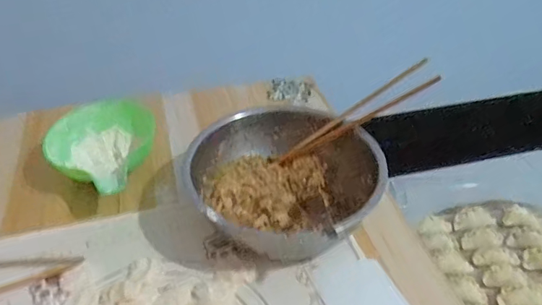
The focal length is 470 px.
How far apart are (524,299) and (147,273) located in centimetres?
45.0

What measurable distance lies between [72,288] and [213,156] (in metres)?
0.22

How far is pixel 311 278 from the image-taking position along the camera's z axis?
1.663 feet

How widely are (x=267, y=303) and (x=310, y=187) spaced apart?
17.1 centimetres

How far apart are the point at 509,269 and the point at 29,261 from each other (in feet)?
1.95

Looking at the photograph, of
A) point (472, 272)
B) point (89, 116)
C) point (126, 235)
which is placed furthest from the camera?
point (89, 116)

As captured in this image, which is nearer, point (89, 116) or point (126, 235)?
point (126, 235)

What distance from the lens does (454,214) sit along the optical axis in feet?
2.31

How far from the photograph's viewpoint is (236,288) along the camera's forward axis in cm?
49.0

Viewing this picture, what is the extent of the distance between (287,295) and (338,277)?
6.1 cm

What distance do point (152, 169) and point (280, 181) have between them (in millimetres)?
187

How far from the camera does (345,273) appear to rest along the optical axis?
1.681 feet

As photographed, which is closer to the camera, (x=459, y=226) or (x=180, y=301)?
(x=180, y=301)

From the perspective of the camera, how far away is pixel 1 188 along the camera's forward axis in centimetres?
63.3

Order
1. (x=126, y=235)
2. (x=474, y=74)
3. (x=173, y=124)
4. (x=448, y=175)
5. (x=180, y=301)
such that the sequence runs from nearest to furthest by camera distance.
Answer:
1. (x=180, y=301)
2. (x=126, y=235)
3. (x=173, y=124)
4. (x=474, y=74)
5. (x=448, y=175)

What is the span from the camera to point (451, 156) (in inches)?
53.34

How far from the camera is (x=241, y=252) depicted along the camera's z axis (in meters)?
0.53

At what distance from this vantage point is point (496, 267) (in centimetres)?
61.9

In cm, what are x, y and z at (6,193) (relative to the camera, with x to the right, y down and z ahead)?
(-35.7, 5.5, 62.6)

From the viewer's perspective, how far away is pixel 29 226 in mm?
575

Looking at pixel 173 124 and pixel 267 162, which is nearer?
pixel 267 162

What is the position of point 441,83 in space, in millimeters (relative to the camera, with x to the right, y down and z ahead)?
(466, -189, 1272)

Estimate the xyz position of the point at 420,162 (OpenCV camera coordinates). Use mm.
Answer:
(458, 30, 1429)
